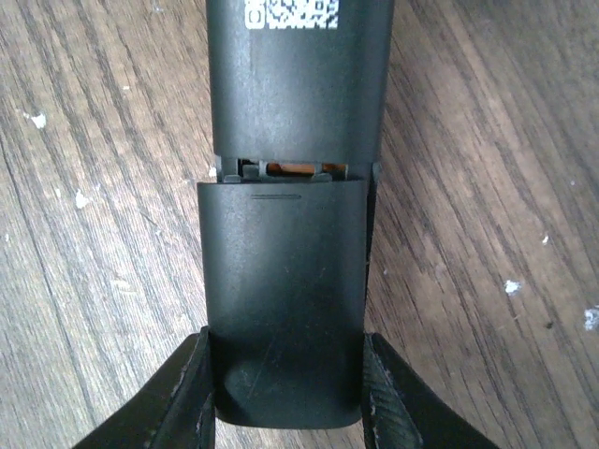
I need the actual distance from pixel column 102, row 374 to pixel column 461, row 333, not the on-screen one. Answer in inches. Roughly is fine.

The distance is about 5 inches.

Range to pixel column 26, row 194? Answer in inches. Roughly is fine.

It's about 5 inches away.

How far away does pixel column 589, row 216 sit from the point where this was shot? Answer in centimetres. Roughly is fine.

11 centimetres.

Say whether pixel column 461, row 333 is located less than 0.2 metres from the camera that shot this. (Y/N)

Y.

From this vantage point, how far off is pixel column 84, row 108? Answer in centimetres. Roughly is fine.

I'd say 13 centimetres.

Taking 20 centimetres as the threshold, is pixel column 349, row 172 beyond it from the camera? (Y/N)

N.

